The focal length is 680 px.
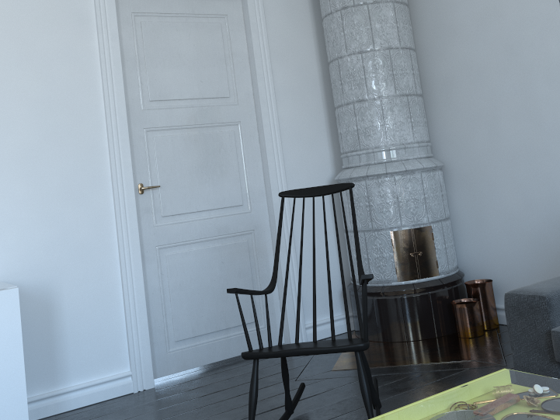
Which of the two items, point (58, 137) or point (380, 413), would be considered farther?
point (58, 137)

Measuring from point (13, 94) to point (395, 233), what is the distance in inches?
94.4

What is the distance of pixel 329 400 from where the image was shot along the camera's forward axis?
3417 mm

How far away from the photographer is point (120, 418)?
361 cm

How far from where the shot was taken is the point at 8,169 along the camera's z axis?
3.74m

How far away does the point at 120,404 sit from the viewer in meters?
3.87

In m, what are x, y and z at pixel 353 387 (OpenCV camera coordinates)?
(0.36, 0.87, 3.58)

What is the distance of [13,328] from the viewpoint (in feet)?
10.6

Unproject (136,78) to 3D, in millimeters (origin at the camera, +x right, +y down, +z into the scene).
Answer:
(-892, -811, 4178)

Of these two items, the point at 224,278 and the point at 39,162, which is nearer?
the point at 39,162

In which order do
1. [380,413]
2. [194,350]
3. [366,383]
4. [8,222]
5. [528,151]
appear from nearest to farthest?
[366,383], [380,413], [8,222], [528,151], [194,350]

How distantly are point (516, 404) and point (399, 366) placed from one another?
7001 mm

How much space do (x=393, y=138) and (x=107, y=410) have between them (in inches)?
89.0

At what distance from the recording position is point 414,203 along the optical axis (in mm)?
4314

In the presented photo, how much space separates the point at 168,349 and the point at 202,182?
1009mm

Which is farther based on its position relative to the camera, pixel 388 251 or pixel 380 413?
pixel 388 251

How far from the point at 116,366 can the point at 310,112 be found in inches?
80.3

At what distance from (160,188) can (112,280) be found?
0.61m

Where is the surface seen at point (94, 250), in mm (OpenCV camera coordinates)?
(-1050, 222, 3975)

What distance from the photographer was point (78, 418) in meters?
3.73

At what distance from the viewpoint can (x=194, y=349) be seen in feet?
14.2

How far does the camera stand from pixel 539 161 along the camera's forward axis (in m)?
3.99

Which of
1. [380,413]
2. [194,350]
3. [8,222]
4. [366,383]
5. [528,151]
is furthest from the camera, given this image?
[194,350]
